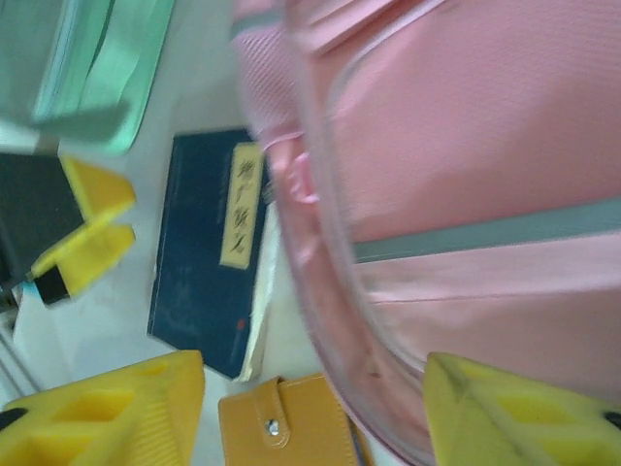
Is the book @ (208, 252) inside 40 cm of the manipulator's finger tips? yes
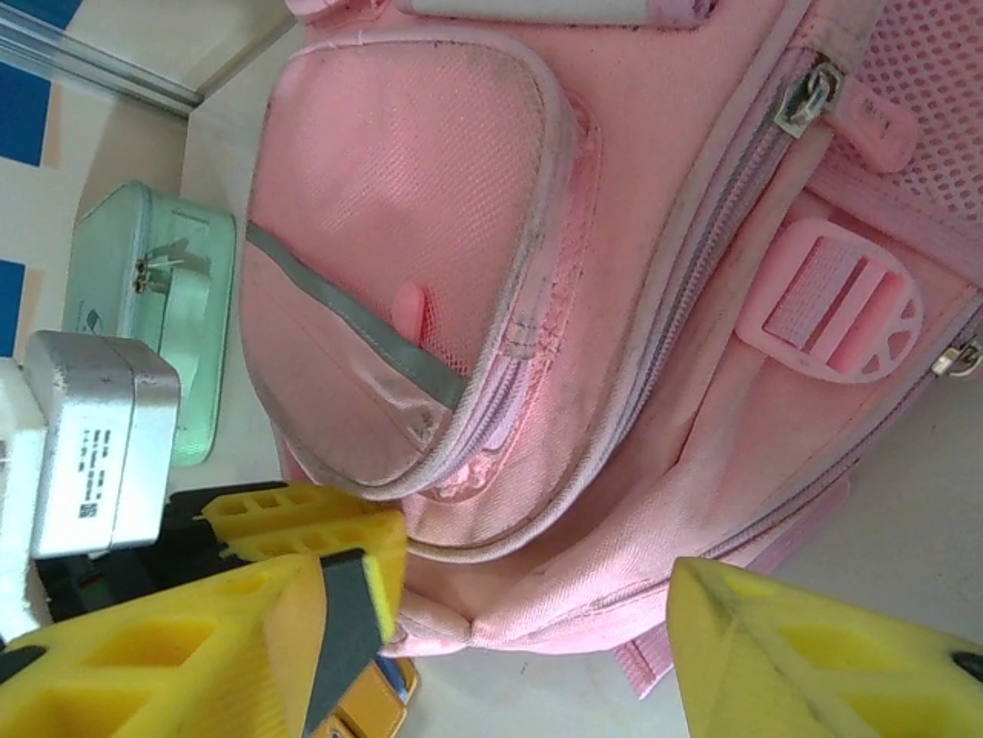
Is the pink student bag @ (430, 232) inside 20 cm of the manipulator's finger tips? yes
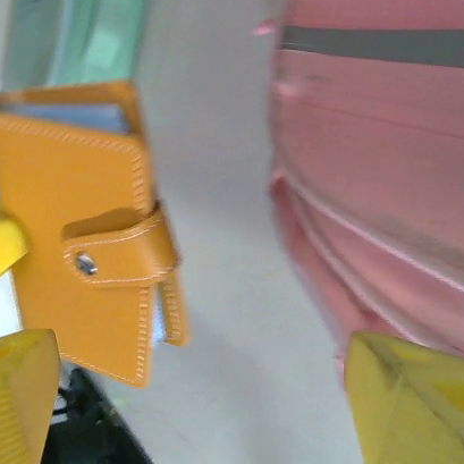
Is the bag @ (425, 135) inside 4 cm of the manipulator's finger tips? no
